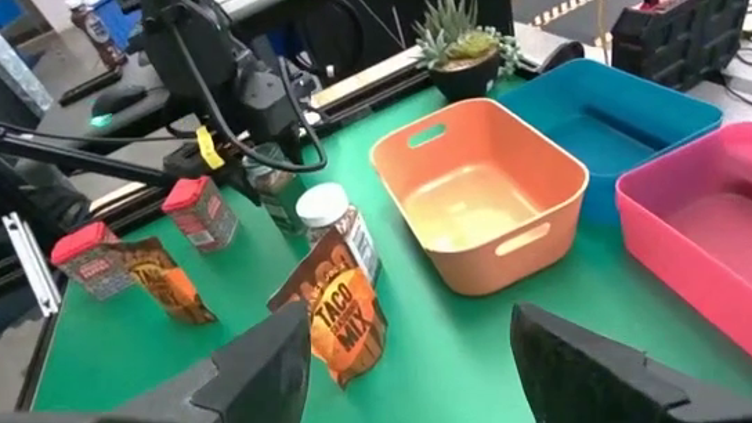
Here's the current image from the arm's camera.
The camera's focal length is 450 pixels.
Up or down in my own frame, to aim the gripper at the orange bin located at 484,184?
down

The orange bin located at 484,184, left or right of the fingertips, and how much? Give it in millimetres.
115 mm to the right

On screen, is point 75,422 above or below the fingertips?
below

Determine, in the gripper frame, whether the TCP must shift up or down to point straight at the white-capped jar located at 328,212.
down

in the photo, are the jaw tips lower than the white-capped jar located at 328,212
yes

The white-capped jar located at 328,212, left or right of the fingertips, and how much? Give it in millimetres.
50 mm to the left

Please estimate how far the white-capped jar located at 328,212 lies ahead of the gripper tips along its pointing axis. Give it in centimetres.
28 cm

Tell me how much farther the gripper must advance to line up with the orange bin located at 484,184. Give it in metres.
0.41 m

